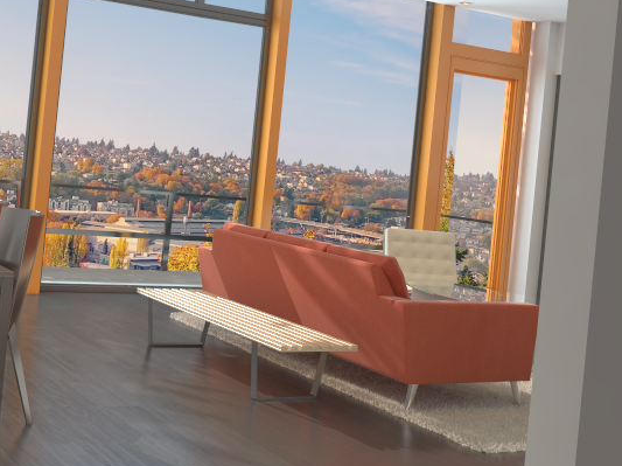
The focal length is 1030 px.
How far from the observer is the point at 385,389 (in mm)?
6283

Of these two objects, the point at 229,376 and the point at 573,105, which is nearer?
the point at 573,105

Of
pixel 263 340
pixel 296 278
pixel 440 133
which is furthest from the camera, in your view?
pixel 440 133

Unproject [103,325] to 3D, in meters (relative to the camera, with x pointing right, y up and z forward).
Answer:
(-1.54, -0.68, 7.67)

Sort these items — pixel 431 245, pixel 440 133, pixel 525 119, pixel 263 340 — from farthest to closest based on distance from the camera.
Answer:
pixel 525 119
pixel 440 133
pixel 431 245
pixel 263 340

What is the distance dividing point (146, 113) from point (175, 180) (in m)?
0.69

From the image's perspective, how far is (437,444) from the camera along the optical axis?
526cm

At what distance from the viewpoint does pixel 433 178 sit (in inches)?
432

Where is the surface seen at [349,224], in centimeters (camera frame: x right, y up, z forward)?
(40, 9, 1071)

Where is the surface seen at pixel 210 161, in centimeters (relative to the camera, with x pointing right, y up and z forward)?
(-96, 68, 980)

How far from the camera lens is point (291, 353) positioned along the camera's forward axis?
23.4ft

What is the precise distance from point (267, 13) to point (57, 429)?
5978 mm

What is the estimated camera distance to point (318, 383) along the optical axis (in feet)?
19.7

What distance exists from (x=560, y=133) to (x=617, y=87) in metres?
0.25

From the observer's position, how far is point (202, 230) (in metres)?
9.84

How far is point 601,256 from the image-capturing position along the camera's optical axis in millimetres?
3345

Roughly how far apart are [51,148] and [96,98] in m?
0.67

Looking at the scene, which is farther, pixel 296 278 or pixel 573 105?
pixel 296 278

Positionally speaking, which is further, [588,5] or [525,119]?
[525,119]

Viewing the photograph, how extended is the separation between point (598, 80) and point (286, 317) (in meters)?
3.76

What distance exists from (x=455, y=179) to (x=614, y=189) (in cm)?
796

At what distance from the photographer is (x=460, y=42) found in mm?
11119

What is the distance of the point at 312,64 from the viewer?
33.7ft
